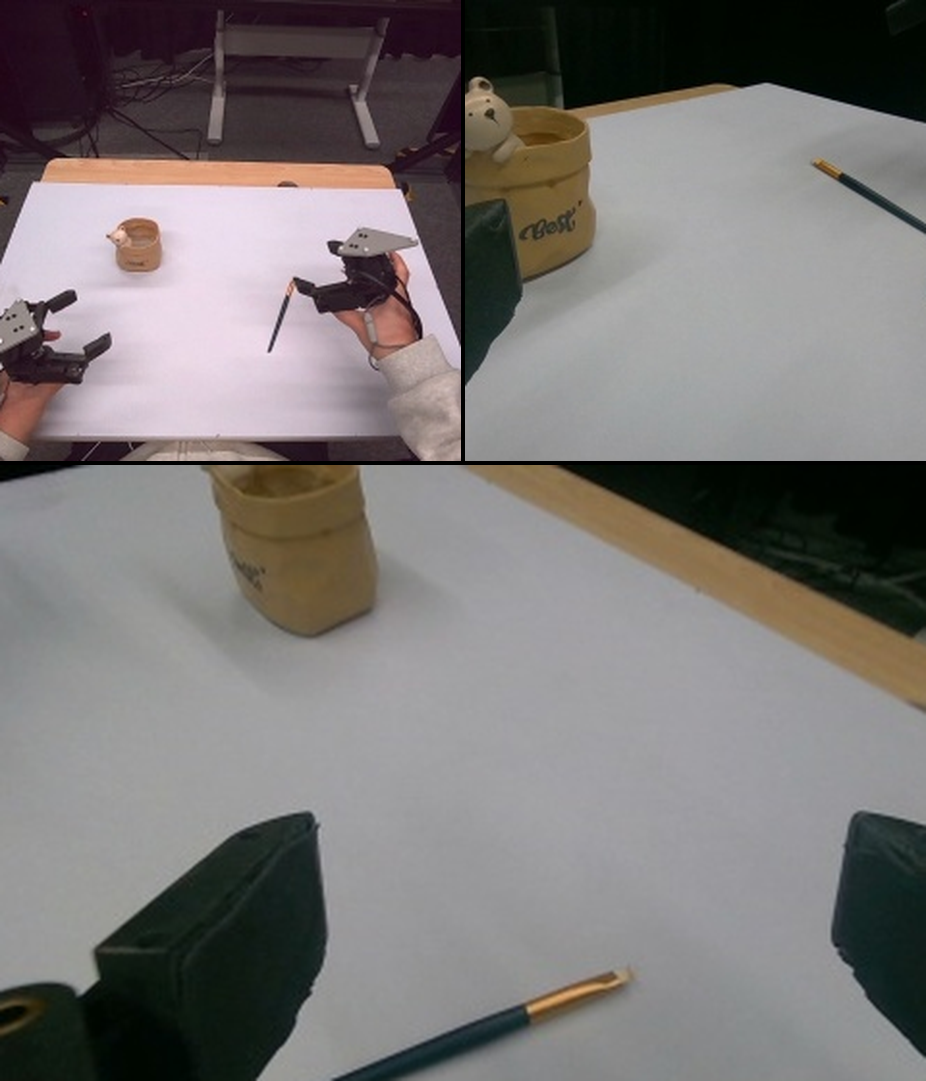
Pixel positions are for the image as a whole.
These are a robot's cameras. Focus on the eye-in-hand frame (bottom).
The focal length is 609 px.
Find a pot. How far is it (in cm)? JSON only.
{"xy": [299, 549], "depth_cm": 29.9}
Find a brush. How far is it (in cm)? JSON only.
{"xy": [464, 1037], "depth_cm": 20.0}
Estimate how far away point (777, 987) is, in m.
0.224
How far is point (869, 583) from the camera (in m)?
1.691
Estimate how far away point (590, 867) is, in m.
0.253
